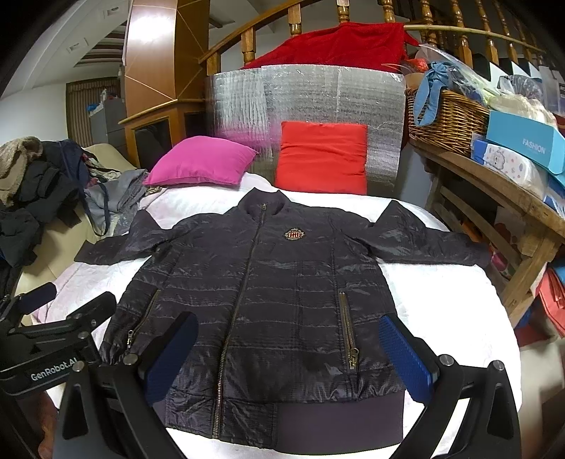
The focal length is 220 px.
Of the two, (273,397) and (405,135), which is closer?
(273,397)

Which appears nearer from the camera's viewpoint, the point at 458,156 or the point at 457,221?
the point at 458,156

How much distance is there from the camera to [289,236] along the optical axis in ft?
1.664

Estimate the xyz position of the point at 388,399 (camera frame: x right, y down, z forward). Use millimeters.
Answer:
(126, 186, 199)

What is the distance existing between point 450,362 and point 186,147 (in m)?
0.928

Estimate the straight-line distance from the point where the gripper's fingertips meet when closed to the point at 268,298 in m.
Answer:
0.216

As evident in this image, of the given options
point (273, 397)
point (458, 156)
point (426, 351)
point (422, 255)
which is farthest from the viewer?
point (458, 156)

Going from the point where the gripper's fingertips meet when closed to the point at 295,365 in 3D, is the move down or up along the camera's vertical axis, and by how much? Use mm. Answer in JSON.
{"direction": "down", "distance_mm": 106}

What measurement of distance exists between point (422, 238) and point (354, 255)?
0.183m

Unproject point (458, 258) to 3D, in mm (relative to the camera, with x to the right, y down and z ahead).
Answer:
(417, 25, 409)

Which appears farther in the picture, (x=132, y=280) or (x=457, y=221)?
(x=457, y=221)

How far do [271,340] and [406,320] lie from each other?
0.228 metres

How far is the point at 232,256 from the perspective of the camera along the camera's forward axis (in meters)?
0.444

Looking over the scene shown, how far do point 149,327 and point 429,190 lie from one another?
4.280 ft

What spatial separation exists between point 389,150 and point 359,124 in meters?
0.192

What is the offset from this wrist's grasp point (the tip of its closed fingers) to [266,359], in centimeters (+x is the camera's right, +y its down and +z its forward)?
(-2.7, 10.2, 11.7)

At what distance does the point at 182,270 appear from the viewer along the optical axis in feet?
1.335

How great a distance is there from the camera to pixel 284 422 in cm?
19.1

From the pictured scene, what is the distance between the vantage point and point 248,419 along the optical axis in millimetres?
193

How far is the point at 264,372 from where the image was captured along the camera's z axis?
0.233m

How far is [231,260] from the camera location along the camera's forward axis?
1.411 feet

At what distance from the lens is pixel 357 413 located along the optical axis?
0.192m

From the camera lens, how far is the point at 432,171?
88.8 centimetres

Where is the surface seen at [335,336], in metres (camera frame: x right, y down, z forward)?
(0.067, 0.120, 0.274)

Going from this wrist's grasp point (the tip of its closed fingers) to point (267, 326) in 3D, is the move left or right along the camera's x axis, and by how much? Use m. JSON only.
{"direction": "left", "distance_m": 0.028}

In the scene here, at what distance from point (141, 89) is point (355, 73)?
104.9cm

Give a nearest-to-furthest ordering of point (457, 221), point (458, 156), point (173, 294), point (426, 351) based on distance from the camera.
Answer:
1. point (426, 351)
2. point (173, 294)
3. point (458, 156)
4. point (457, 221)
